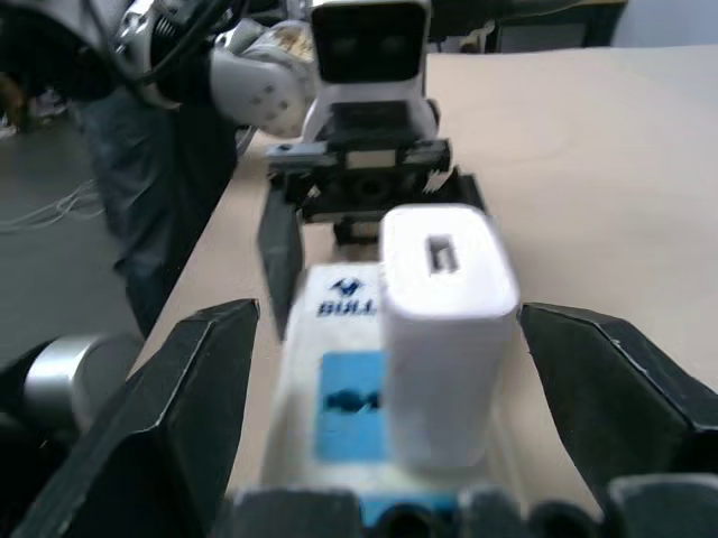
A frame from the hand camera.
Could you estimate how far the charger located at x=443, y=326 is from the camera? Round it.

3 inches

What's farther from the viewpoint: the point at x=675, y=430 or the point at x=458, y=372?

the point at x=458, y=372

How much deeper does the point at x=28, y=65 sit in the image than the point at x=360, y=158? Round it.

4 inches

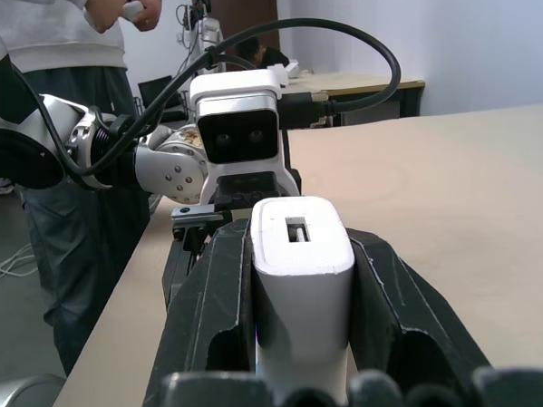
Could you estimate how far the person located at x=84, y=90 is from the camera? Round it.

32 inches

What's farther from the viewpoint: the point at x=92, y=238 or the white charger located at x=302, y=280?

the point at x=92, y=238

How much deeper does the point at x=398, y=189 sit in the image than the point at x=201, y=117? Round it.

9 inches

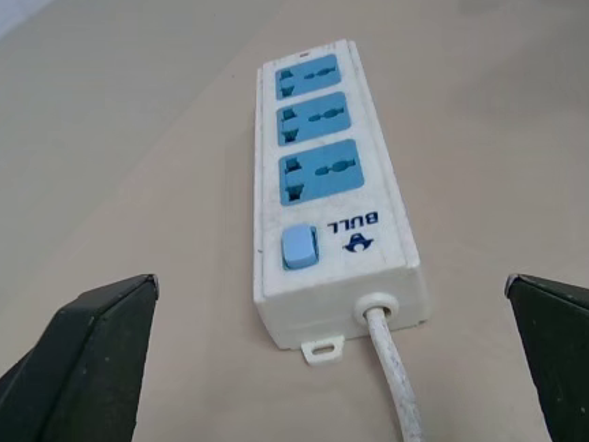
Could you estimate how far the blue socket located at x=321, y=175 is from the camera? Round it.

8 inches

What's farther from the viewpoint: the point at x=314, y=11 or the point at x=481, y=68?

the point at x=314, y=11

